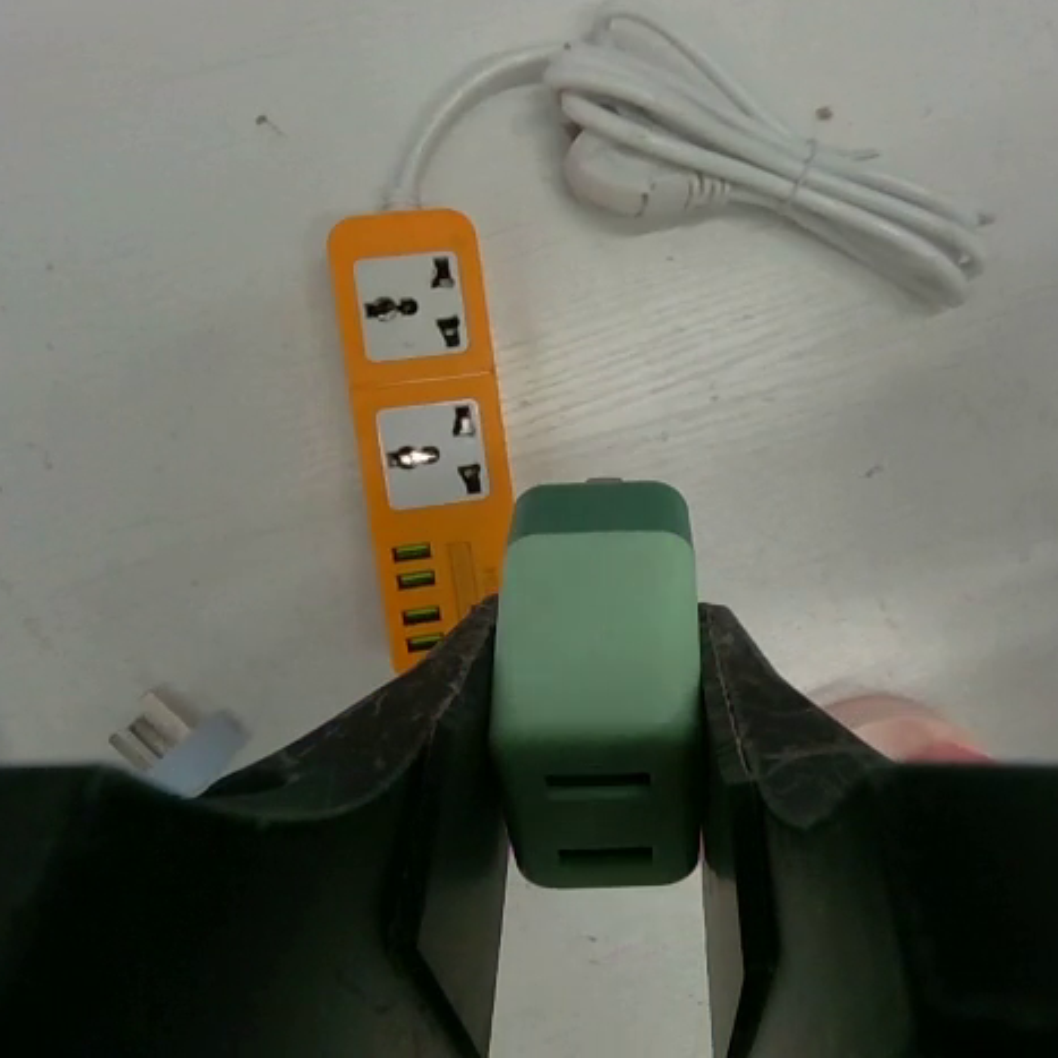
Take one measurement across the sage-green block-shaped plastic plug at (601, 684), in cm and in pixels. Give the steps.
Real span: about 2.4 cm
Edges: (492, 684), (698, 684)
Span in pixels = 698 - 492 = 206 px
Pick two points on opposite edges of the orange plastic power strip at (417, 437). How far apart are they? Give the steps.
Real span: about 4.8 cm
Edges: (359, 446), (502, 425)
Span in pixels = sqrt((502 - 359)^2 + (446 - 425)^2) = 145 px
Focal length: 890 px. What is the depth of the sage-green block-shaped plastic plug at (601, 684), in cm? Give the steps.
Distance from the camera = focal length * real span / span in pixels = 890 * 2.4 / 206 = 10.4 cm
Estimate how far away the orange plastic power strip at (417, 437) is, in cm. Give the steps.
Distance from the camera = focal length * real span / span in pixels = 890 * 4.8 / 145 = 29.5 cm
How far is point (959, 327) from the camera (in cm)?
36.1
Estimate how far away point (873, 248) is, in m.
0.335
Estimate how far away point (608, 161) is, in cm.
30.2
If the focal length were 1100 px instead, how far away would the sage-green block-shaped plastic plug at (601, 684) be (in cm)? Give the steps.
Distance from the camera = focal length * real span / span in pixels = 1100 * 2.4 / 206 = 12.8 cm
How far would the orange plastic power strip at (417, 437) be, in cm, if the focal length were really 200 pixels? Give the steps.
Distance from the camera = focal length * real span / span in pixels = 200 * 4.8 / 145 = 6.6 cm
